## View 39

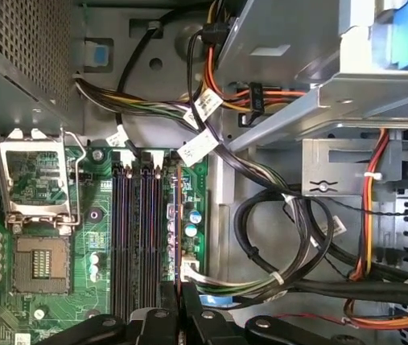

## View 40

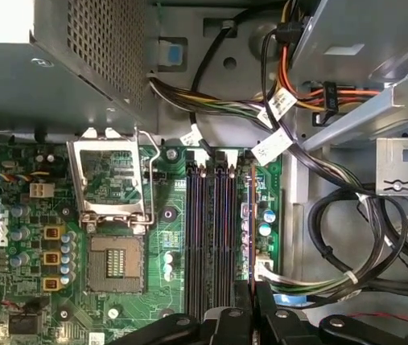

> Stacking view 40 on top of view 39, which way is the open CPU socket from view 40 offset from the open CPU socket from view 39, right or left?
right
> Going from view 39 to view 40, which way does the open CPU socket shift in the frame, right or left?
right
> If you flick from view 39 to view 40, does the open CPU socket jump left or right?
right
